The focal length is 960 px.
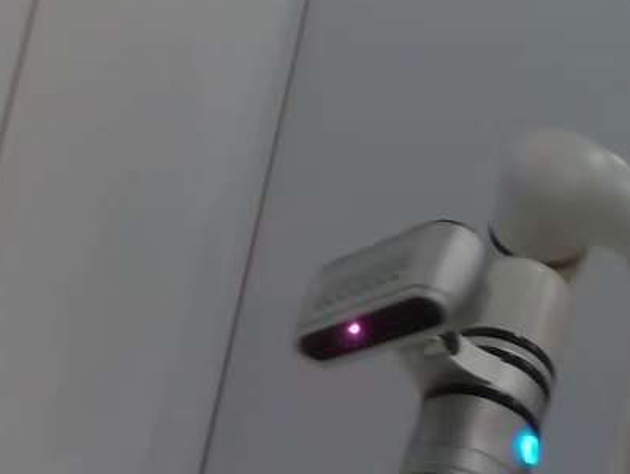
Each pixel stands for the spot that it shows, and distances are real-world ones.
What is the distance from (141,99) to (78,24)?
0.092m

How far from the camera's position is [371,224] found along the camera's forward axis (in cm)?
87.9

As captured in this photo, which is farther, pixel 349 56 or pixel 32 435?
pixel 349 56

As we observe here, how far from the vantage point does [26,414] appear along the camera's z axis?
65.5cm

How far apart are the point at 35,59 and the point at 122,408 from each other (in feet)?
0.947

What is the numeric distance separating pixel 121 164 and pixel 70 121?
6.8cm

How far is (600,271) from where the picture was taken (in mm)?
801

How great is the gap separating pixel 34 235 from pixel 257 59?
12.61 inches

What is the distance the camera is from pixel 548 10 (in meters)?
0.863

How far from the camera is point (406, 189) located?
2.869 feet

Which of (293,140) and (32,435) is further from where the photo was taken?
(293,140)

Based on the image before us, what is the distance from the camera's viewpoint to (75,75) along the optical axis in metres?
0.654

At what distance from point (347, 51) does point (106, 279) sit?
34.5cm

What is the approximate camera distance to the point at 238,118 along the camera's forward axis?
86.6 centimetres

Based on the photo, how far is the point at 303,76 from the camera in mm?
932

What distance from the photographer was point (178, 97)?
0.775 meters

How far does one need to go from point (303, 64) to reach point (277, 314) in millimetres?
243

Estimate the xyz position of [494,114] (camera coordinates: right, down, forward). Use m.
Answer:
(0.159, -0.108, 0.860)

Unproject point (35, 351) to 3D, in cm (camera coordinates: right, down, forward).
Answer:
(-18.9, 7.8, 65.3)

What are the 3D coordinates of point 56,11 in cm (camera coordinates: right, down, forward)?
(-16.6, -14.4, 62.8)
